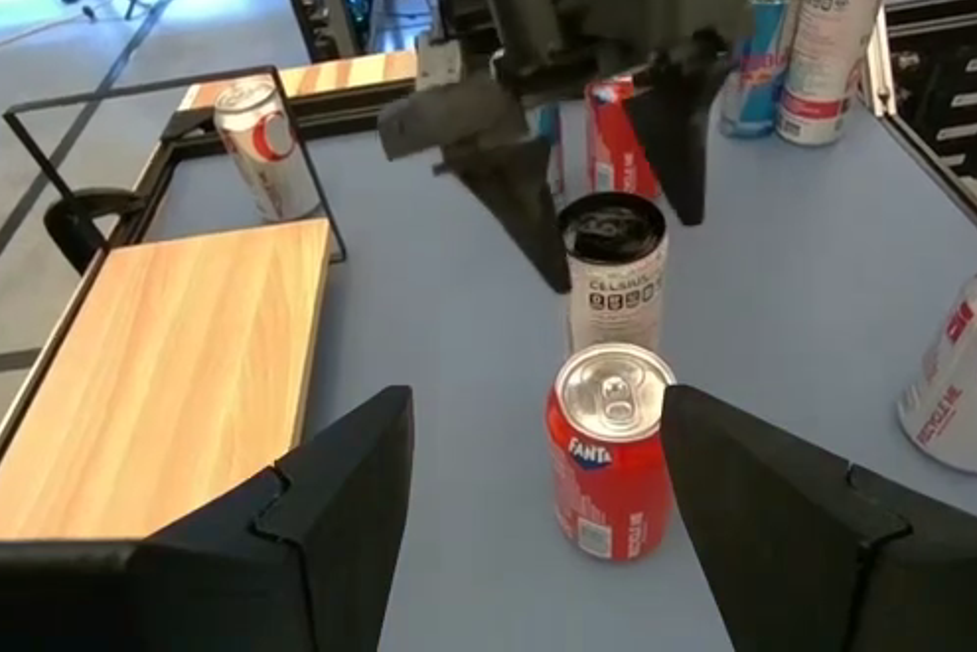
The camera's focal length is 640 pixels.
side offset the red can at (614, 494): Right: 52 millimetres
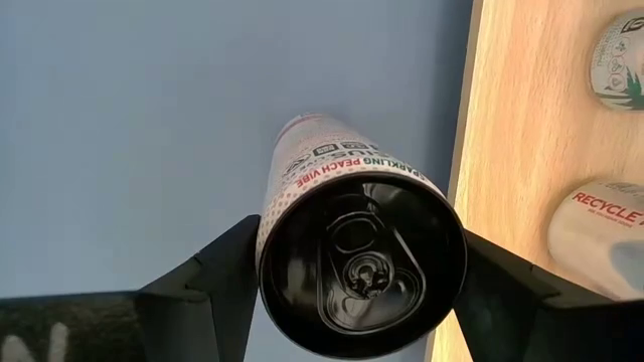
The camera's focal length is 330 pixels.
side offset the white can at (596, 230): Right: 144 millimetres
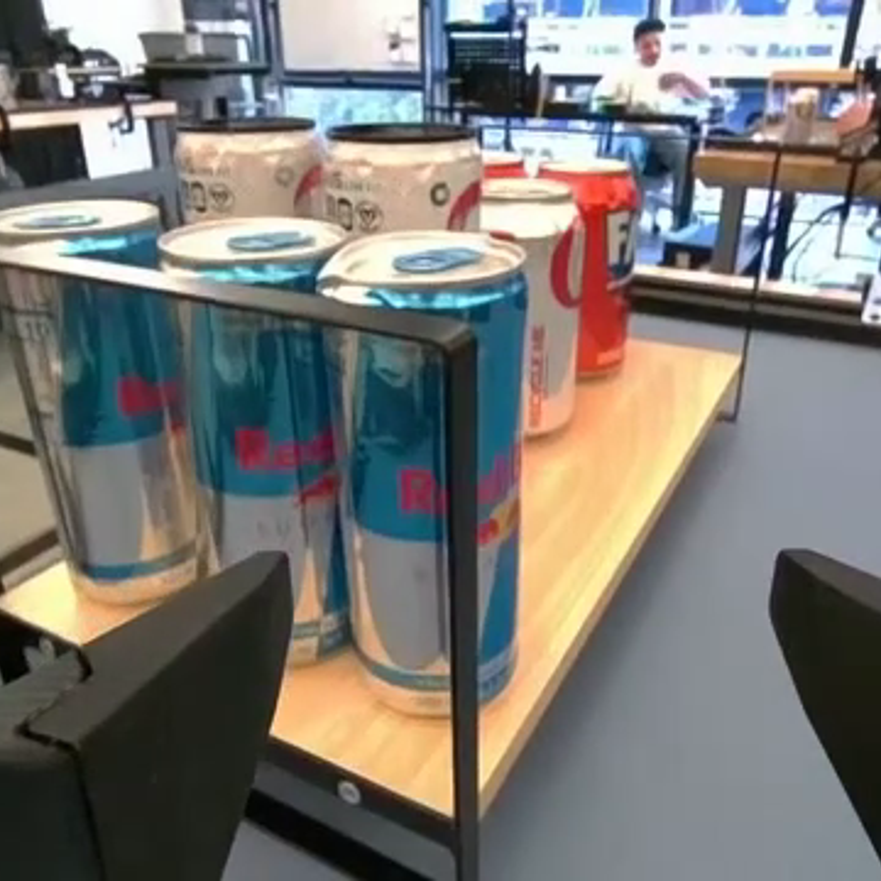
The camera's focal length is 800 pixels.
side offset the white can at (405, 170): Left: 28 millimetres
